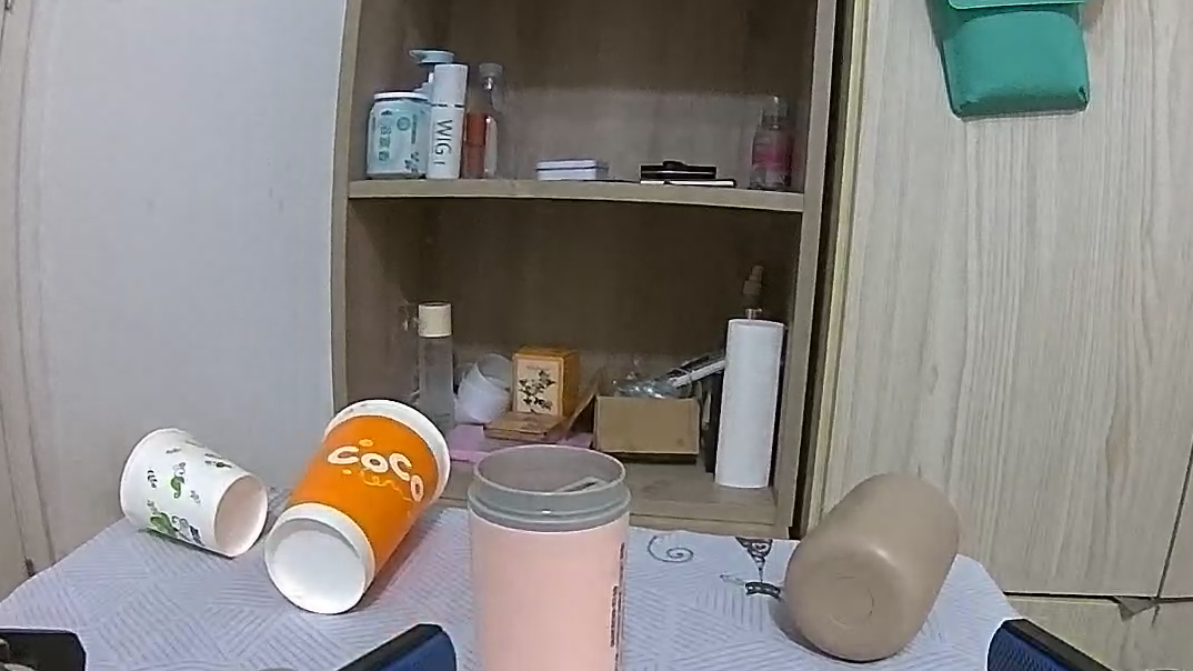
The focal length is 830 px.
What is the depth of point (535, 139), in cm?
99.4
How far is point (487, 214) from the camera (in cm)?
101.7
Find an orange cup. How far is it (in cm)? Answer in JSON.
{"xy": [361, 502], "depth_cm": 40.8}
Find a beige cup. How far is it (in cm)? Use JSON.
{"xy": [870, 569], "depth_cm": 38.5}
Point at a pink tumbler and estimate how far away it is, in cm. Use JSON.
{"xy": [550, 591], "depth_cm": 29.5}
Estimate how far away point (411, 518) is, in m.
0.454
